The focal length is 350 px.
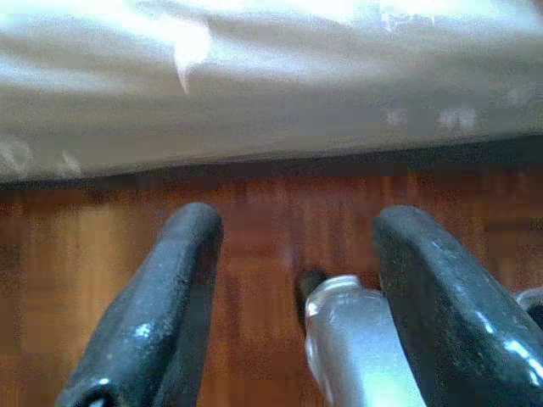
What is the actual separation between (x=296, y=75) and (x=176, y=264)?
207 mm

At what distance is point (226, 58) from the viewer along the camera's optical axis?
231 mm

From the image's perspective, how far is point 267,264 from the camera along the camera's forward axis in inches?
24.72

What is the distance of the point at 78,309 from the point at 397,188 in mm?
627

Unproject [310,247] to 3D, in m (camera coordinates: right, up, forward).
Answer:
(0.067, -0.072, 0.633)

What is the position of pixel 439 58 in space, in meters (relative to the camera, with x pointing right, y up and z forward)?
(0.115, 0.104, 0.234)

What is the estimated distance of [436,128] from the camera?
13.38 inches

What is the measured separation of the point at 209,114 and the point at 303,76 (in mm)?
86

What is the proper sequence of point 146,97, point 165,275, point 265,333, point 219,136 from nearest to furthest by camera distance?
point 165,275
point 146,97
point 219,136
point 265,333

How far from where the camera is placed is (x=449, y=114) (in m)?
0.311

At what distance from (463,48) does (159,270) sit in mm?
254

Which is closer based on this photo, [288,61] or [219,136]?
[288,61]

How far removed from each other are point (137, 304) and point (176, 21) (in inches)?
8.47

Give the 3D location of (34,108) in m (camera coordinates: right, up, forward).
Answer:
(-0.185, 0.077, 0.261)

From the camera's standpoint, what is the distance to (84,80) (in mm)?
239

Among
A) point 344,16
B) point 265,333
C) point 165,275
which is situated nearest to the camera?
point 165,275

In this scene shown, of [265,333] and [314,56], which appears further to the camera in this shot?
[265,333]

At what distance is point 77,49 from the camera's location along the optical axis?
224mm

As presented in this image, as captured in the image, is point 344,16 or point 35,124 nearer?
point 344,16

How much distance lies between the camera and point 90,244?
0.624 metres

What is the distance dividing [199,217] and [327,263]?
56.6 cm

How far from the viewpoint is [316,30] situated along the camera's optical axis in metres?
0.224

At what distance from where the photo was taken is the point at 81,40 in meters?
0.221
